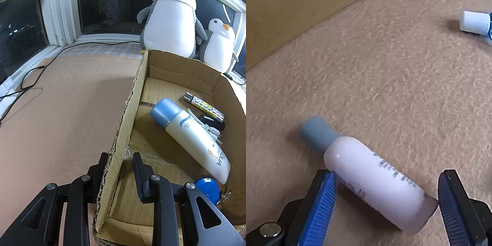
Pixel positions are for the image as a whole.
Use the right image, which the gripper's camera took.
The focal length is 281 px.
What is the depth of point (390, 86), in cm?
15.3
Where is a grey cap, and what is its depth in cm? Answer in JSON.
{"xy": [319, 134], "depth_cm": 13.2}
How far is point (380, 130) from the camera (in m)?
0.14
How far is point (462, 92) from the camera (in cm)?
15.3
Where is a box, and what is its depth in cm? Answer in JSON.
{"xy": [247, 25], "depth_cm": 12.1}
